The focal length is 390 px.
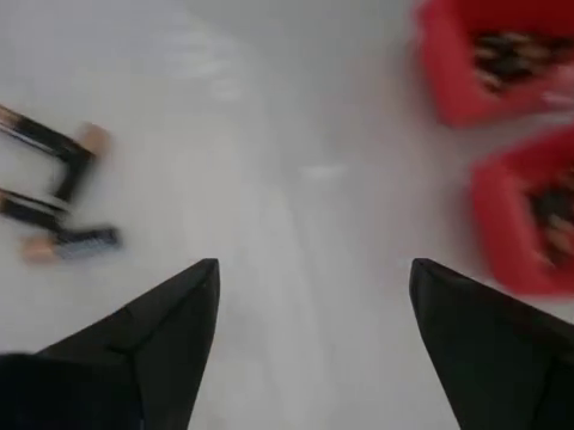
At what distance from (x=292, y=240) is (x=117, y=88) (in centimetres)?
15.0

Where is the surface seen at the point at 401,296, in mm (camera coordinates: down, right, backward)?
(57, 80, -273)

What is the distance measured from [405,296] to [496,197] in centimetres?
9.2

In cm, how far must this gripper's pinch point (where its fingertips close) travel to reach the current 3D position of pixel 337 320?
15.7

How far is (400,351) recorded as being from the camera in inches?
10.37

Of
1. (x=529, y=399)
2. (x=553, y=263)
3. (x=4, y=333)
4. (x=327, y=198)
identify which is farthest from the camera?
(x=553, y=263)

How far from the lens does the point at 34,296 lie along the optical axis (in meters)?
0.210

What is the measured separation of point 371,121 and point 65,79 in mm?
212

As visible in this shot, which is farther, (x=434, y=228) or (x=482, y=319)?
(x=434, y=228)

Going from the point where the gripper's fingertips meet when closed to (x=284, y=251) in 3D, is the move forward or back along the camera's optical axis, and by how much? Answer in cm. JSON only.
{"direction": "forward", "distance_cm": 14.6}

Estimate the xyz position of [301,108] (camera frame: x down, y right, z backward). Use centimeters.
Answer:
(-7.8, 1.1, -28.3)

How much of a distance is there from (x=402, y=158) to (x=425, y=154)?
0.021 meters

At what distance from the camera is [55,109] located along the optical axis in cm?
23.4

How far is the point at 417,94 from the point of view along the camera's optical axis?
12.47 inches

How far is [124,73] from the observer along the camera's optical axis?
9.88 inches

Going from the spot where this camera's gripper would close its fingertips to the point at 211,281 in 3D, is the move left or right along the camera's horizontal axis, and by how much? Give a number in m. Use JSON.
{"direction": "left", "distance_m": 0.027}

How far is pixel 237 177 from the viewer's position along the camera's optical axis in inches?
10.14

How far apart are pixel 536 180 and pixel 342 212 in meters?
0.178

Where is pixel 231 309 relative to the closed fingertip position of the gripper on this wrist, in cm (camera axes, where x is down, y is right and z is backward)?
(4.0, -4.3, -12.9)

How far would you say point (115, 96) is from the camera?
0.807 ft

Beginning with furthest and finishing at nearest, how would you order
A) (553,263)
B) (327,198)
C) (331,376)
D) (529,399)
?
(553,263)
(327,198)
(331,376)
(529,399)

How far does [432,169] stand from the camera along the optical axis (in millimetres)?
304

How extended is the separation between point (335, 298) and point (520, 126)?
0.236 m

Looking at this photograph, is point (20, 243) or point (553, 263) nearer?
point (20, 243)

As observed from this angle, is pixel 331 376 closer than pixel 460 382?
No

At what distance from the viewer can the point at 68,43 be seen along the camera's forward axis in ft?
0.803

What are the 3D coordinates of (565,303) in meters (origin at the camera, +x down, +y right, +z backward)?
(0.072, 0.225, -0.314)
